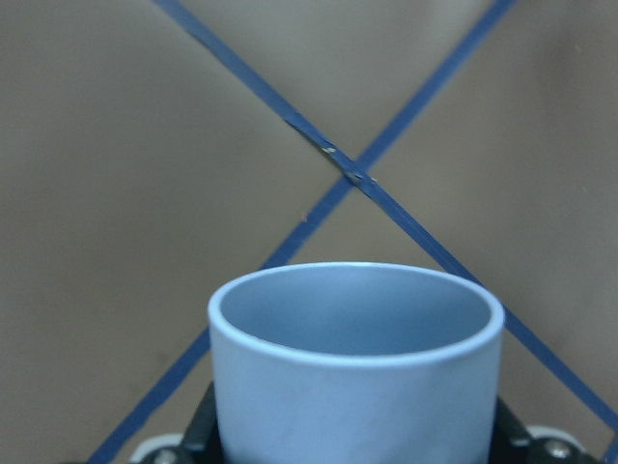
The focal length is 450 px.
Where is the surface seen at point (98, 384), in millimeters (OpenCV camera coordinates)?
(-107, 76, 226)

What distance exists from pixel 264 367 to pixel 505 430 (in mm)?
65

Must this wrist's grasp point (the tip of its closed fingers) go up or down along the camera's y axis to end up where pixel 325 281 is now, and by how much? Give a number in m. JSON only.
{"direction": "up", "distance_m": 0.040}

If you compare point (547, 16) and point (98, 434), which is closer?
point (98, 434)

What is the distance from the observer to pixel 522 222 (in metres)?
0.288

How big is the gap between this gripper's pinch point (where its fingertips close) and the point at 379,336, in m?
0.024

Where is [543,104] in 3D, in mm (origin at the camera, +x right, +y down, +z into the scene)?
(156, -86, 299)

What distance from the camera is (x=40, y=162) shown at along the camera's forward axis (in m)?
0.230

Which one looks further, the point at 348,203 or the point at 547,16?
the point at 547,16

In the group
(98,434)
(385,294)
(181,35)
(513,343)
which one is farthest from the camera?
(513,343)

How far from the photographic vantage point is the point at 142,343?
23.2cm

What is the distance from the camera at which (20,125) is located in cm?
22.9

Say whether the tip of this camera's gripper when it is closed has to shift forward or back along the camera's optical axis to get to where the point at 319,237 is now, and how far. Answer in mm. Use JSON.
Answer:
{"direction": "forward", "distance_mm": 97}

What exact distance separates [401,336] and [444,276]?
0.038 m

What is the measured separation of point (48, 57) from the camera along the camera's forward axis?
235mm

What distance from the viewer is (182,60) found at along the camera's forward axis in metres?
0.250

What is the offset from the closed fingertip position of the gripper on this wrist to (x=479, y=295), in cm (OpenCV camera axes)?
(6.4, -3.0, 4.1)

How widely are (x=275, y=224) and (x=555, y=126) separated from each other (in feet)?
0.660

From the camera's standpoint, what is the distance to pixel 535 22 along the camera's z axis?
11.96 inches

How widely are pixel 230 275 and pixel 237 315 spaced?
0.311 ft

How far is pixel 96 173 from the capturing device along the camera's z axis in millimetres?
235

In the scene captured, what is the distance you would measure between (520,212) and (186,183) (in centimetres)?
20.8

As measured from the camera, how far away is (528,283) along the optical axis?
28.5cm

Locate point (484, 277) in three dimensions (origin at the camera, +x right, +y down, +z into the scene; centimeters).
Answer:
(10.8, 2.7, 27.8)

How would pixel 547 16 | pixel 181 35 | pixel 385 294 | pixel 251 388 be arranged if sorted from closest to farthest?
pixel 251 388 → pixel 385 294 → pixel 181 35 → pixel 547 16

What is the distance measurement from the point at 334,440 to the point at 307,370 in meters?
0.019

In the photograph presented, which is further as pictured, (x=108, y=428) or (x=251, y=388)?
(x=108, y=428)
